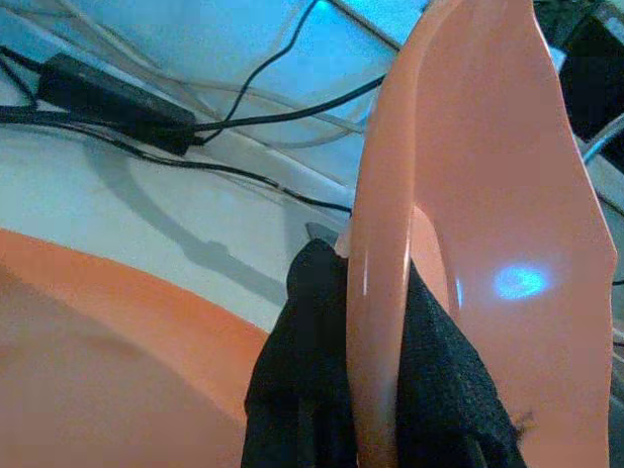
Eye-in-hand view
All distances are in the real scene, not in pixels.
The spot at pixel (461,291) from the spot at pixel (534,269), distance?
That's roughly 40mm.

What is the distance between the camera and the spot at pixel (461,291)?
192mm or so.

The spot at pixel (607,341) is how far from the camera?
It's 187mm away.

The spot at pixel (538,67) from the spot at pixel (514,311), distance?
111mm or so.

